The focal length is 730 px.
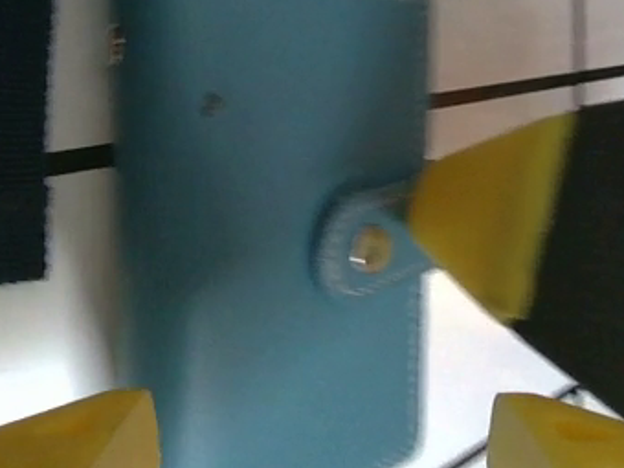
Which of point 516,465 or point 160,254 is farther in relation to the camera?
point 160,254

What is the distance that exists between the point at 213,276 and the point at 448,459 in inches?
4.25

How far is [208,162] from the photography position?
0.118 m

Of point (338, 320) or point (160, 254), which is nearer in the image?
point (160, 254)

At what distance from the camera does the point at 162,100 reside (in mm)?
113

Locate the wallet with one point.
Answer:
[263, 267]

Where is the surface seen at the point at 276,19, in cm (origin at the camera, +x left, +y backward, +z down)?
(0.6, -12.2, -3.7)

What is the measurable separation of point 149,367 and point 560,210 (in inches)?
2.78

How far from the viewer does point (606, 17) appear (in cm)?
21.9

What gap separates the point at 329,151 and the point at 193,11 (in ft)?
0.124

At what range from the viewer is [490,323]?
0.204 m

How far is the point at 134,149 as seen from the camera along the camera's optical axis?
116 millimetres

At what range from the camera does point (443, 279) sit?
0.614 ft

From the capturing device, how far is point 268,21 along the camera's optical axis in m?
0.121

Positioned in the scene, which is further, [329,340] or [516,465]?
[329,340]

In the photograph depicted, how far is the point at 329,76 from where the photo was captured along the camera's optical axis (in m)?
0.132

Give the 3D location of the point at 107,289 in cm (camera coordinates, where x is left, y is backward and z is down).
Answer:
(3.5, -12.7, 0.9)

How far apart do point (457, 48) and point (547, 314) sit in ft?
0.291
